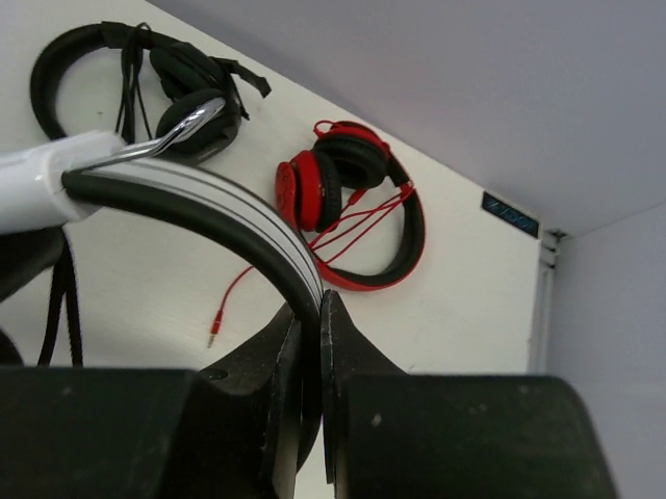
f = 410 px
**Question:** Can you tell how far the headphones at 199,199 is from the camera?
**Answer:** Around 9.4 cm.

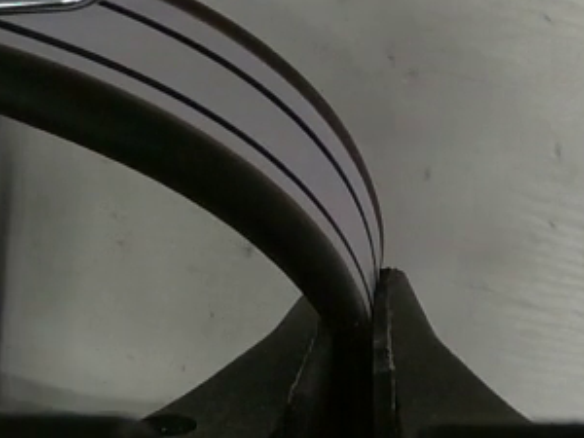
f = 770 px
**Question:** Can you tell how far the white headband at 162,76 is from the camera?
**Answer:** Around 10.1 cm.

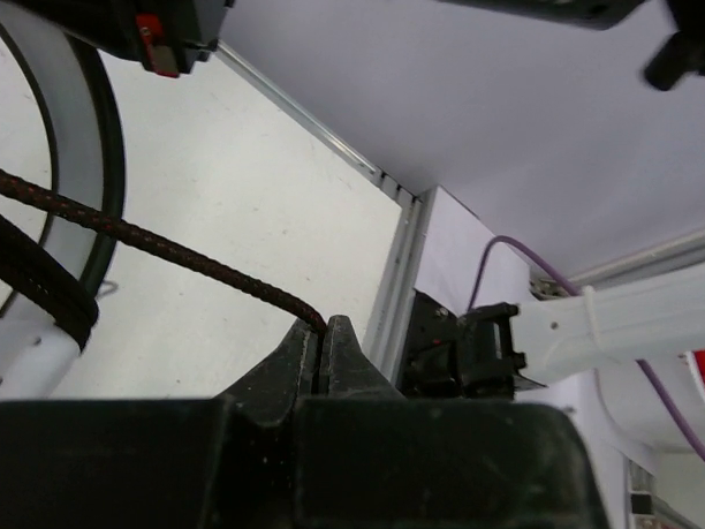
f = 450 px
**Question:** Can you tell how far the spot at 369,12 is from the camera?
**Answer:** Around 50.3 cm.

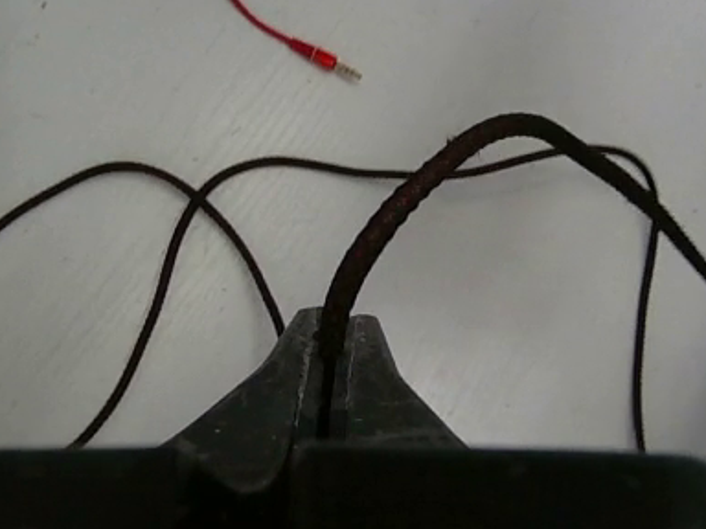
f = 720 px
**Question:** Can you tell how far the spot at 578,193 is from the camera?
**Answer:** Around 38.0 cm.

